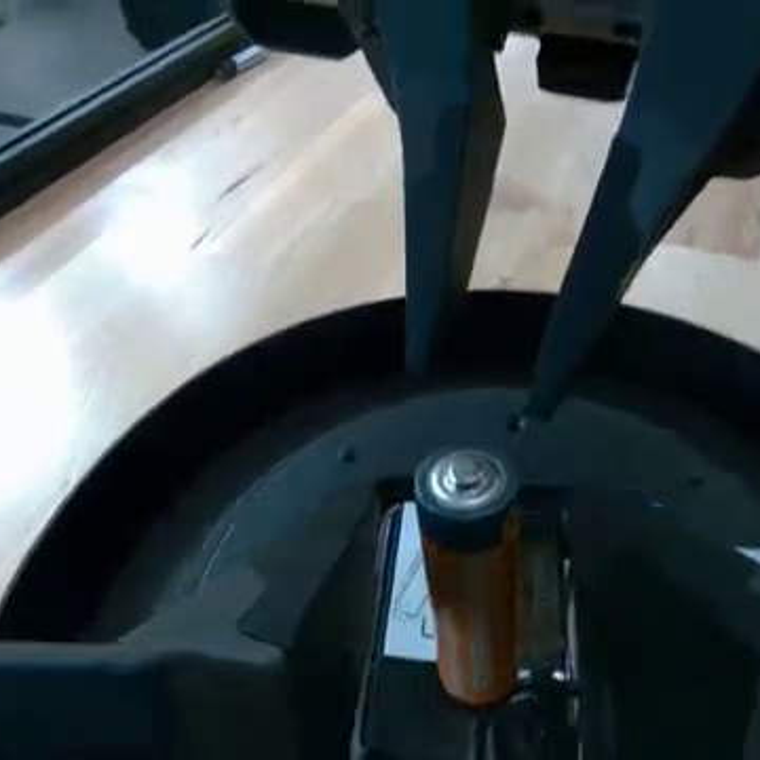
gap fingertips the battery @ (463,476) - 17 millimeters
